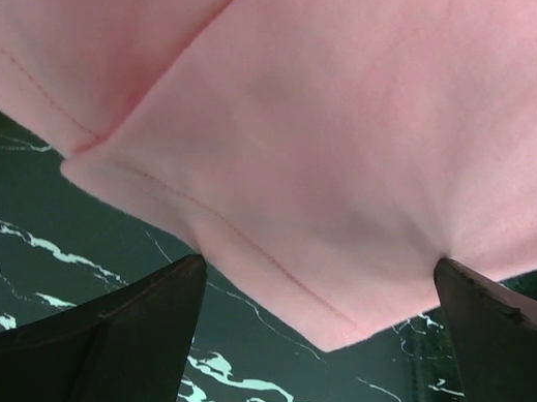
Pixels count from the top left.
How far away along the pointing direction is the pink cloth at pixel column 337, row 127 from the gripper fingertips? Give it in mm.
6

Sideways, where's the pink cloth at pixel column 337, row 127 compared to the fingertips? Give it in mm.
right: 5

